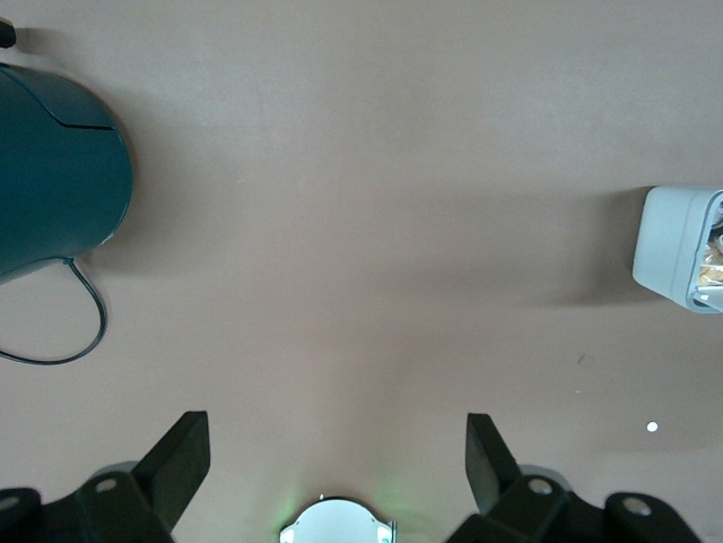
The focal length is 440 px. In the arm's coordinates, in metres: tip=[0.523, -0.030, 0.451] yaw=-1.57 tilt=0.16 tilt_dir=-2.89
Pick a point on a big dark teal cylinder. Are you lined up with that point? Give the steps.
Big dark teal cylinder: pixel (45, 187)
Spot straight below the gripper: (344, 243)
Error right in the image ~ -0.277 m
Error up in the image ~ 0.090 m
Image right, in the arm's axes = (cos(yaw), sin(yaw)) = (cos(-1.57), sin(-1.57)) = (0.001, -1.000)
Image up, in the arm's axes = (-sin(yaw), cos(yaw)) = (1.000, 0.001)
Move = error right * image right + error up * image up = -0.277 * (0.001, -1.000) + 0.090 * (1.000, 0.001) = (0.090, 0.277) m
Goal = tip + move = (0.523, -0.030) + (0.090, 0.277) = (0.613, 0.247) m
Distance to move = sqrt(0.090**2 + 0.277**2) = 0.291 m
Lined up (within 0.02 m)? 0.291 >= 0.02, so no
